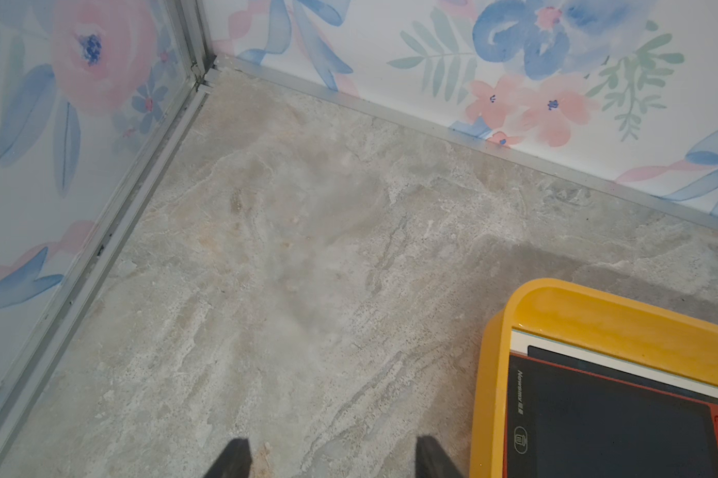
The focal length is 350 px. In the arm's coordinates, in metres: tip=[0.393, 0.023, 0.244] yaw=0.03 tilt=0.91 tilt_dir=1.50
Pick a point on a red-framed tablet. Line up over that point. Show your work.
Red-framed tablet: at (621, 475)
Spot straight below the gripper: (304, 431)
Offset right in the image ≈ 0.291 m
Offset up in the image ≈ -0.037 m
Image right, in the arm's axes = (cos(yaw), sin(yaw)) = (cos(0.03), sin(0.03)) = (1.000, 0.030)
Image up, in the arm's axes = (-sin(yaw), cos(yaw)) = (-0.030, 1.000)
Move = offset right × image right + offset up × image up = 0.291 × (1.000, 0.030) + (-0.037) × (-0.030, 1.000) = (0.292, -0.028) m
Target = tip + move = (0.393, 0.023) + (0.292, -0.028) = (0.685, -0.005) m
Length of the move = √(0.292² + (-0.028)²) = 0.293 m
Lined up already (within 0.02 m)? 0.293 ≥ 0.02, so no
